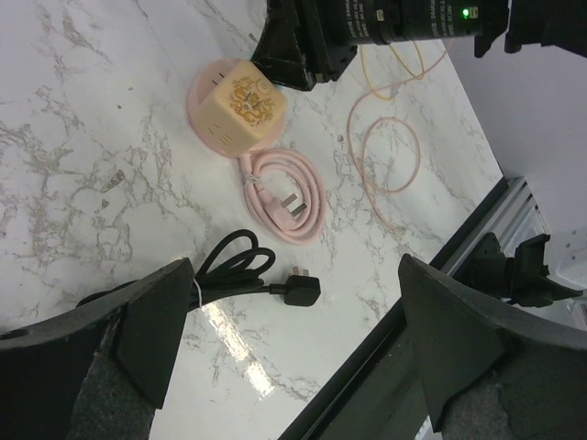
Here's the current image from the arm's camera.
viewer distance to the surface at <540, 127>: 687 millimetres.
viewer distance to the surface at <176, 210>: 344 millimetres.
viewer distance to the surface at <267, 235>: 394 millimetres.
